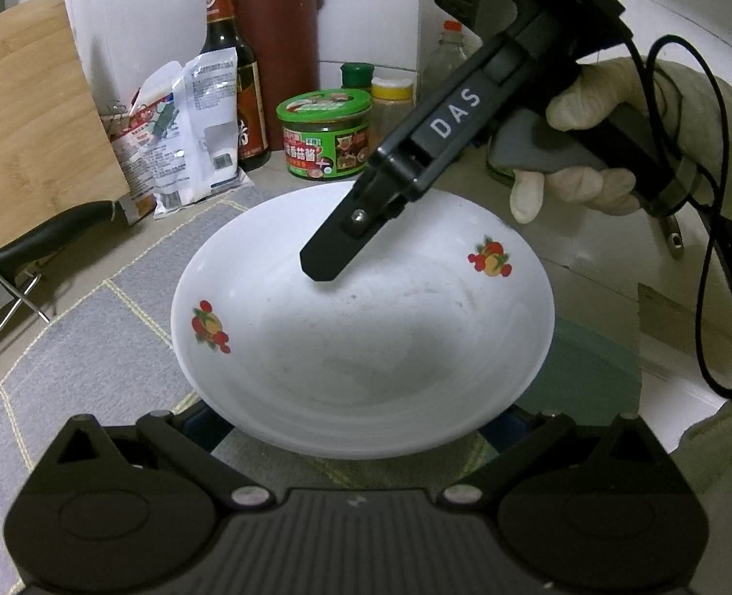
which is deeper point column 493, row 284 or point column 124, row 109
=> Point column 124, row 109.
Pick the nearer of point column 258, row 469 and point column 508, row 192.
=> Point column 258, row 469.
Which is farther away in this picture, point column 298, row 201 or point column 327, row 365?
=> Point column 298, row 201.
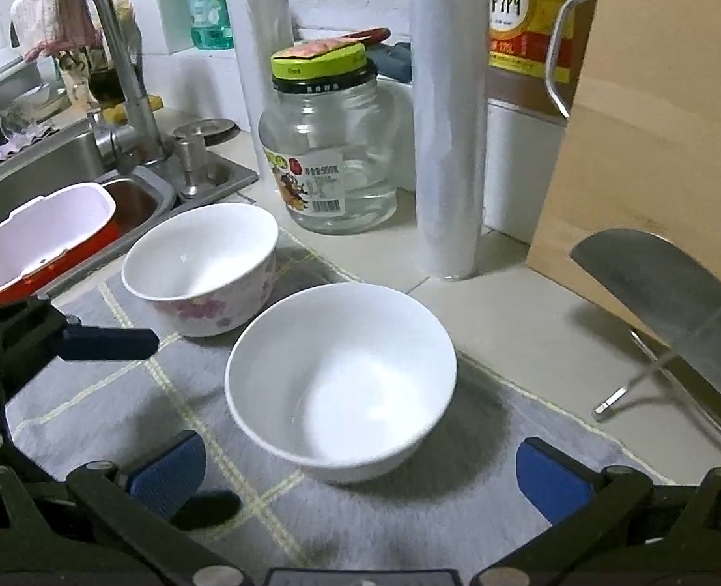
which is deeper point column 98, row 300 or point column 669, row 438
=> Point column 98, row 300.
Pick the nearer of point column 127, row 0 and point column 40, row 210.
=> Point column 40, row 210.
